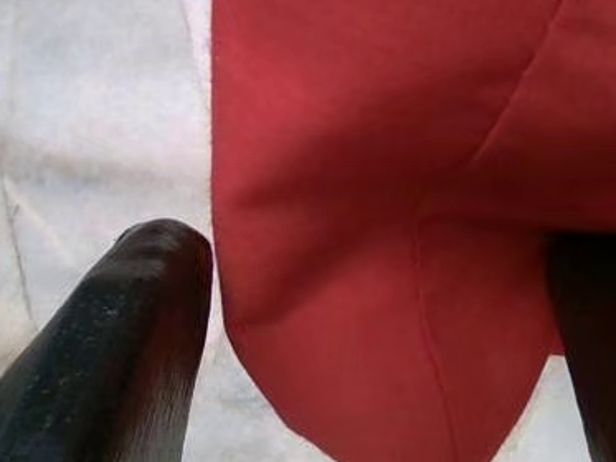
[request] depth from camera for the point at (336,53)
[reply] 6.6 centimetres.
[request] does the point at (420,302) sit further than 22 centimetres away from the lens
Yes or no?
[reply] No.
[request] Looking at this photo, what's the depth of the point at (380,271)?
[reply] 8.8 centimetres.
[request] What's the depth of the point at (232,17) in this frame?
[reply] 7.5 centimetres.
[request] What depth would a depth sensor at the camera report for the point at (332,193)?
[reply] 7.6 centimetres.
